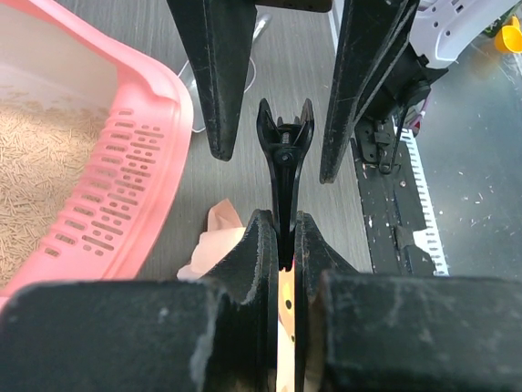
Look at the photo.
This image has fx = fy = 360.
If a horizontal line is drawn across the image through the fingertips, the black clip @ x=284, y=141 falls above it.
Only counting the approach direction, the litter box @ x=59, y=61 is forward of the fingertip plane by 0.25 meters.
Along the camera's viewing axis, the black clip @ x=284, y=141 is 0.15 meters out.
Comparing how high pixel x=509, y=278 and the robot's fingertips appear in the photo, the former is lower.
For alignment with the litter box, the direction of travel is left.
